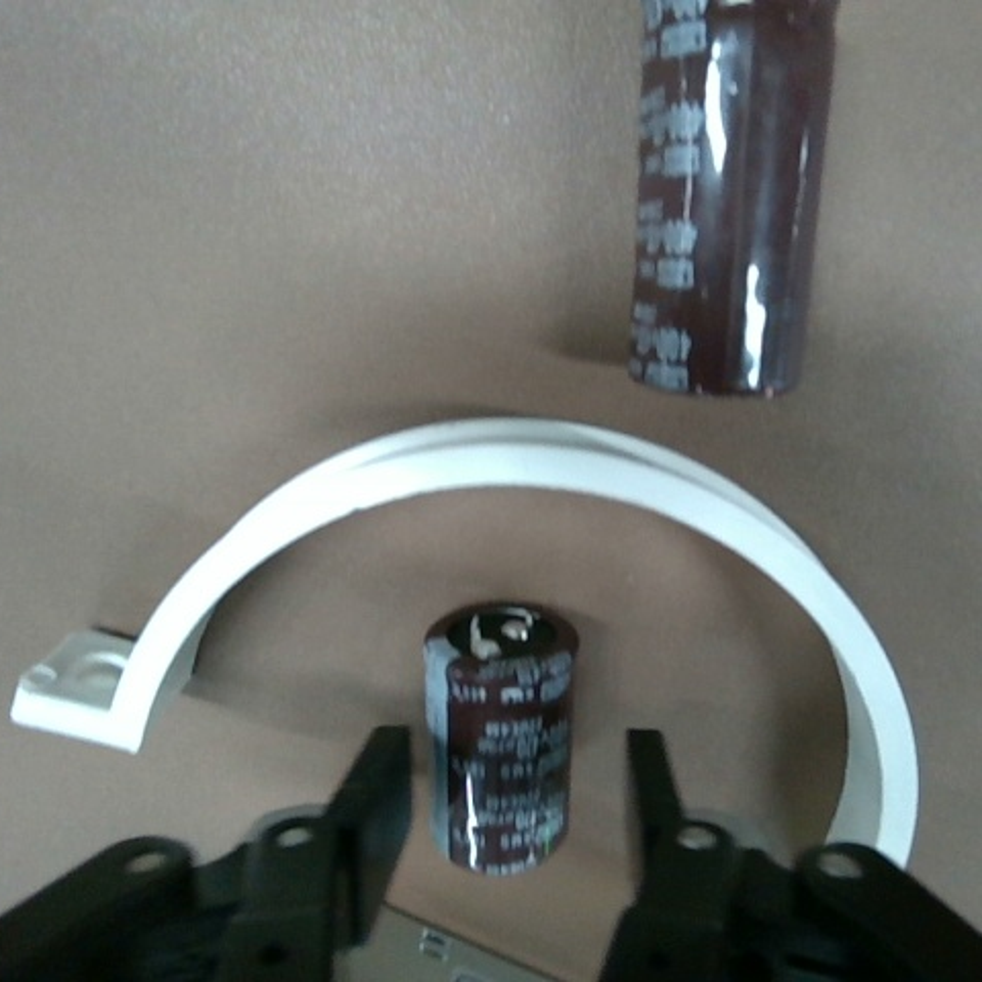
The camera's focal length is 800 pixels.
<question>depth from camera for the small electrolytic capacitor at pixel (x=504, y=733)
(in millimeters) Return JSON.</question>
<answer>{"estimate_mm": 144}</answer>
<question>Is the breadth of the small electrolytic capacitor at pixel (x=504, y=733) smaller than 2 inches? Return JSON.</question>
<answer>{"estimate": true}</answer>
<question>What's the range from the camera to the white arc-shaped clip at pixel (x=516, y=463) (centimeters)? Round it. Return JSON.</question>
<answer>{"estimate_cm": 14}</answer>
